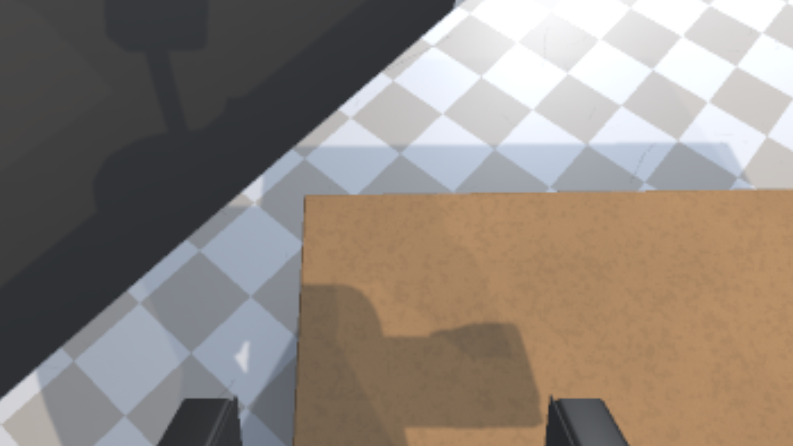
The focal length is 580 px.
pixel x=655, y=442 horizontal offset from tool tip ... right 3.2 in
gap fingertips the box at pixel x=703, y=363 ... 4.3 in
Up or down in image to aim the gripper at pixel x=655, y=442 ... down
